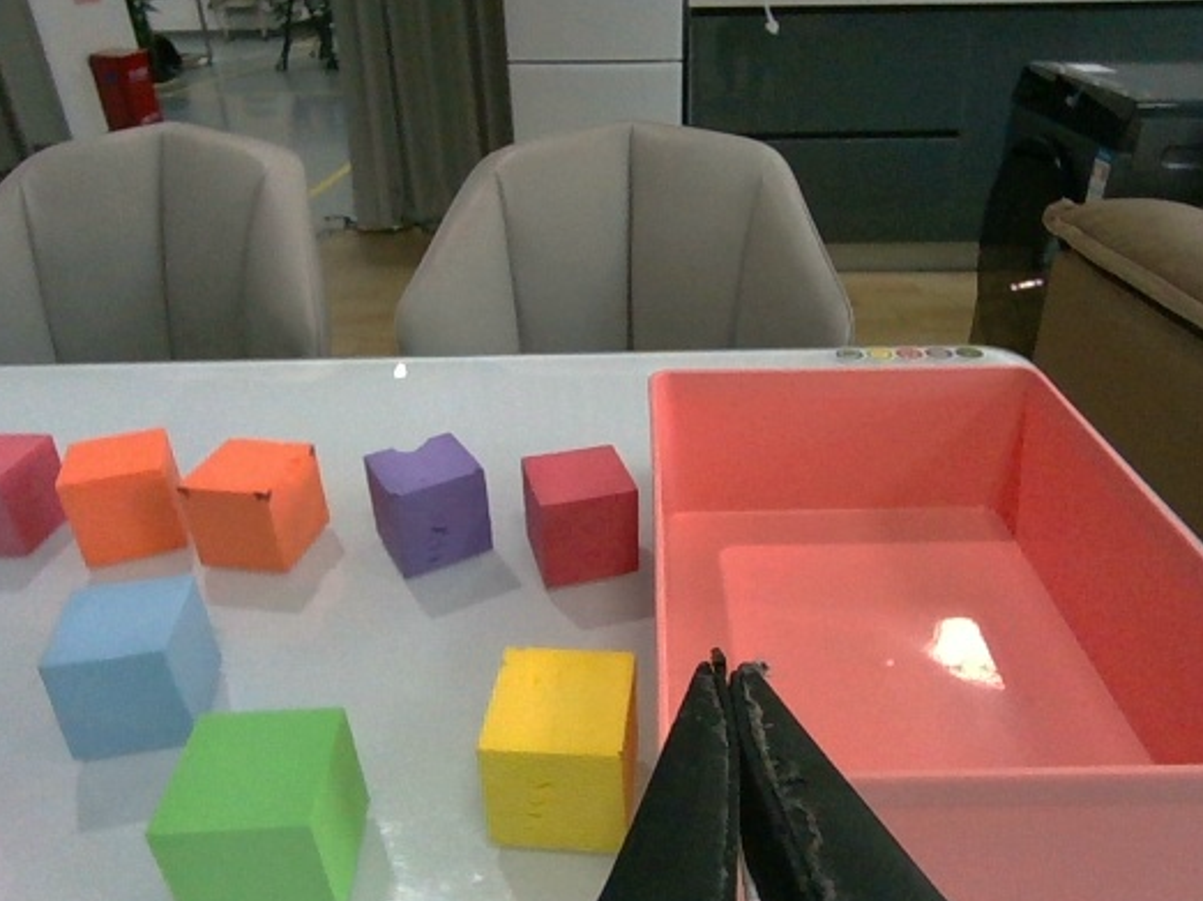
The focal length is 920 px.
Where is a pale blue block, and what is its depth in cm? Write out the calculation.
Location: (132, 662)
Edges: (44, 680), (217, 653)
Size in pixels = √((217 − 44)² + (680 − 653)²) = 175 px
Actual size ≈ 8.3 cm
Depth = focal length × actual size ÷ size in pixels = 920 × 8.3 ÷ 175 = 43.6 cm
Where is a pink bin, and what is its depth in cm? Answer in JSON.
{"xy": [1072, 717], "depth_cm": 45.7}
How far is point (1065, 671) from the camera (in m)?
0.485
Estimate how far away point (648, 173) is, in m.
1.019
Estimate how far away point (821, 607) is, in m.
0.535
